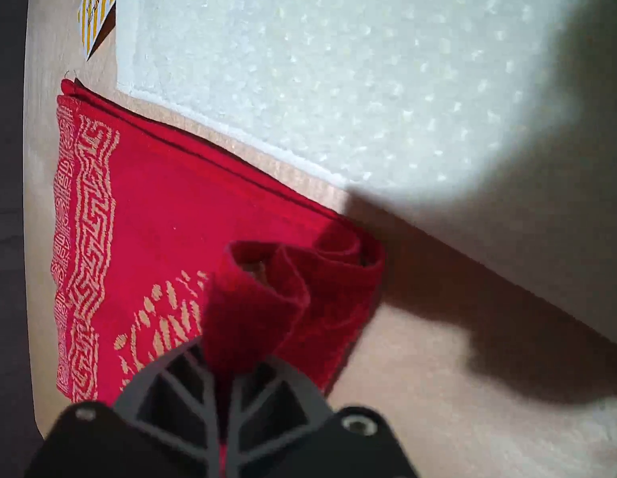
Estimate the distance between the camera and the point at (531, 472). Give it in mm. Roughly is fine. Just the number.

132

distance from the point at (528, 35) to the point at (574, 322)? Give it in mm. Roughly is fine. Just the number.

82

Pick the nearer of the point at (330, 91) and the point at (208, 270).

point at (330, 91)

what is distance of the point at (243, 20) to the camera
Give it in mm. Roughly is fine. Just the number.

150

Range to the point at (61, 115)? Give it in mm. Roughly is fine. Just the number.

251

Compute the norm of the vector from the point at (330, 91) to the point at (531, 472). Give it in mm. Roughly is fine. Just the number.

151

How much distance separates the camera from the point at (528, 35)? Give it in mm. Roughly is fine. Just the number.

99

What depth does the camera see the point at (574, 322) at? Give it in mm. Roughly is fine. Just the number.

118

